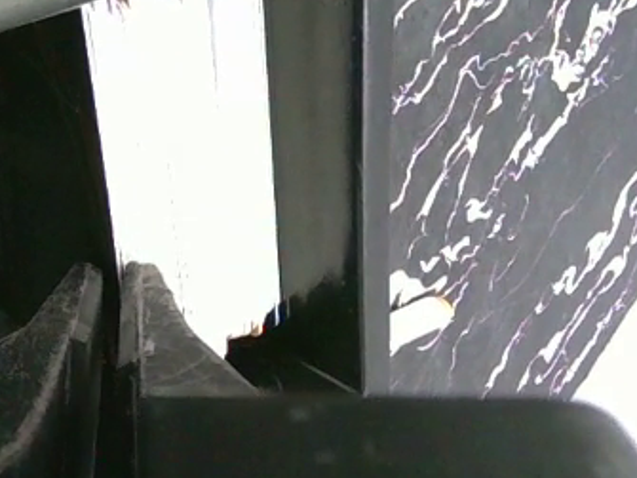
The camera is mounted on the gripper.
In this image, the depth of the white card at pixel column 193, row 145 is roughly 5.7 in.
From the lens, pixel column 514, row 67 is about 14.1 in away.
Pixel column 377, row 63 and pixel column 417, row 294 differ in depth, and the closer of them is pixel column 377, row 63.
Comparing pixel column 445, row 204 and pixel column 379, row 193, the more distant object is pixel column 445, row 204.
The z-distance from the camera to pixel column 337, row 237 is 6.5 in.
Measured from the camera, pixel column 46, row 151 is 5.6 in away.
